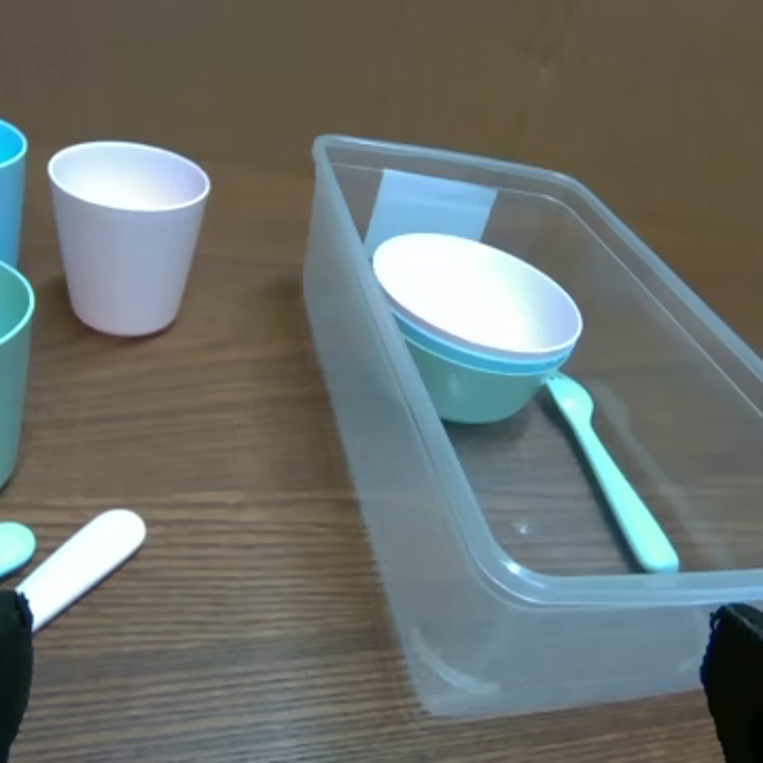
> To centre the white cup, which direction would be productive to pan, right or left?
left
> Going by the picture, should the container @ <537, 628> be shifted left or right to make it more off-centre?
right
> When the gripper slides sideways to push the white cup, which side of the gripper leads, right or left, from the camera's view?
left
